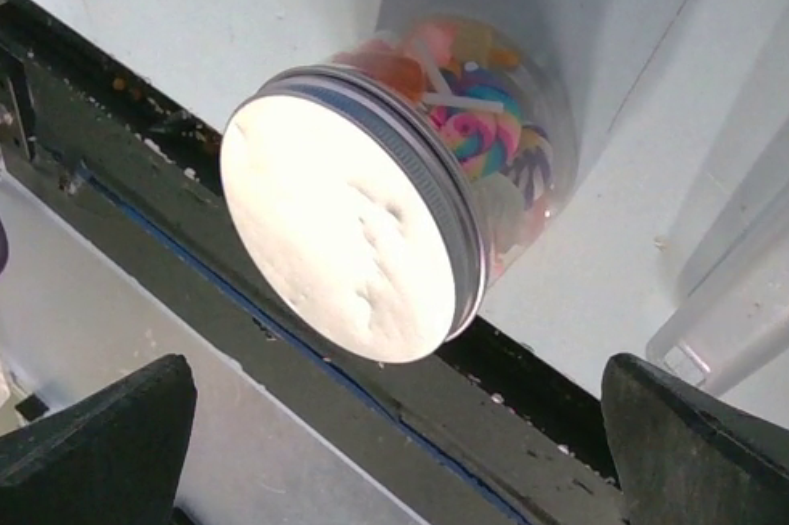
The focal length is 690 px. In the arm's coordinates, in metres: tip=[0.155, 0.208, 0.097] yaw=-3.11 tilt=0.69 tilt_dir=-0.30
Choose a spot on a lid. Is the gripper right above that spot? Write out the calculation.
Lid: at (343, 182)
Going straight down, the gripper lands at: (478, 290)
Error right in the image ≈ -0.036 m
Error up in the image ≈ 0.022 m
Image right, in the arm's axes = (cos(yaw), sin(yaw)) = (cos(-3.11), sin(-3.11)) = (-1.000, -0.032)
Image up, in the arm's axes = (-sin(yaw), cos(yaw)) = (0.032, -1.000)
Move = error right × image right + error up × image up = -0.036 × (-1.000, -0.032) + 0.022 × (0.032, -1.000) = (0.037, -0.021) m
Goal = tip + move = (0.155, 0.208) + (0.037, -0.021) = (0.192, 0.187) m
Distance to move = √(0.037² + (-0.021)²) = 0.043 m
Lined up (within 0.02 m)? 0.043 ≥ 0.02, so no
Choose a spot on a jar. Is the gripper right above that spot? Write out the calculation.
Jar: at (399, 150)
Going straight down, the gripper lands at: (478, 290)
Error right in the image ≈ -0.020 m
Error up in the image ≈ 0.035 m
Image right, in the arm's axes = (cos(yaw), sin(yaw)) = (cos(-3.11), sin(-3.11)) = (-1.000, -0.032)
Image up, in the arm's axes = (-sin(yaw), cos(yaw)) = (0.032, -1.000)
Move = error right × image right + error up × image up = -0.020 × (-1.000, -0.032) + 0.035 × (0.032, -1.000) = (0.021, -0.034) m
Goal = tip + move = (0.155, 0.208) + (0.021, -0.034) = (0.176, 0.174) m
Distance to move = √(0.021² + (-0.034)²) = 0.040 m
Lined up (within 0.02 m)? 0.040 ≥ 0.02, so no
